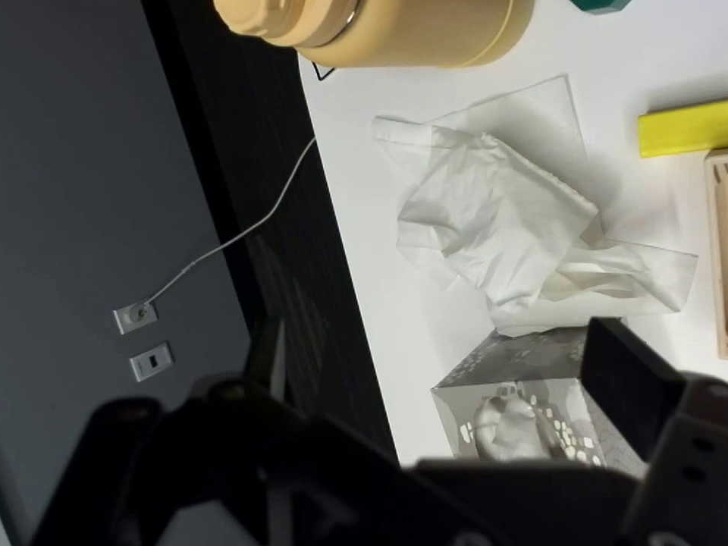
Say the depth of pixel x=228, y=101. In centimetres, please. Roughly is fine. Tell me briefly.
The camera sees pixel x=228, y=101 at a depth of 156 centimetres.

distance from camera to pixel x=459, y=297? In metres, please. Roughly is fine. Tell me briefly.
Pixel x=459, y=297 appears at a camera distance of 0.54 metres.

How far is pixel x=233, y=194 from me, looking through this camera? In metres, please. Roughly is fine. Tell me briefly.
From the viewpoint of this photo, pixel x=233, y=194 is 1.65 metres away.

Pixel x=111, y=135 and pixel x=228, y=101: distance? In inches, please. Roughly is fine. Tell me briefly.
The distance of pixel x=111, y=135 from pixel x=228, y=101 is about 13 inches.

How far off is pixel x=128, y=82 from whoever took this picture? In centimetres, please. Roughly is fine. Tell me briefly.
Relative to the camera, pixel x=128, y=82 sits at a depth of 146 centimetres.

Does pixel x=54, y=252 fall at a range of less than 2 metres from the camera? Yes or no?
Yes

